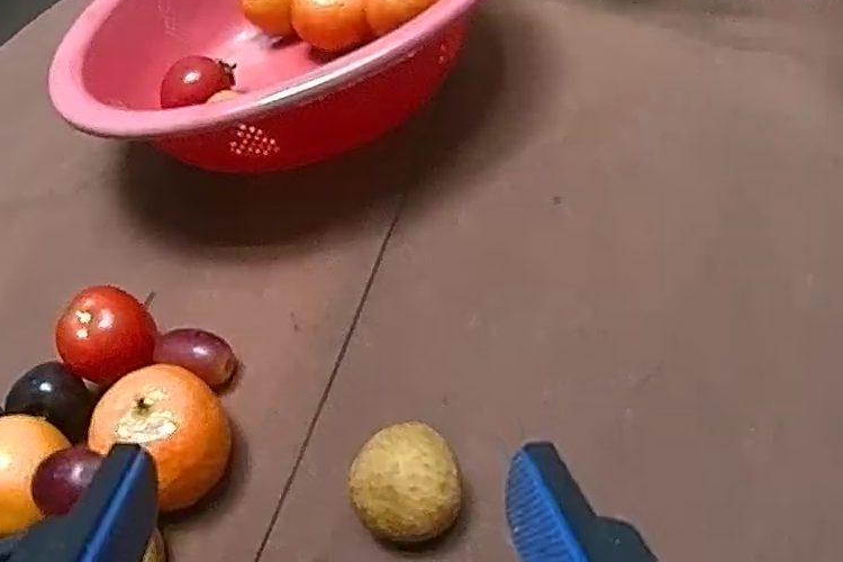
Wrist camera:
Looking at the picture, what's the actual width of the small tan fruit?
Answer:
approximately 2.5 cm
I'd like the distance from the camera to the pomegranate.
Answer:
approximately 26.5 cm
distance camera the small tan fruit
Answer:
approximately 14.1 cm
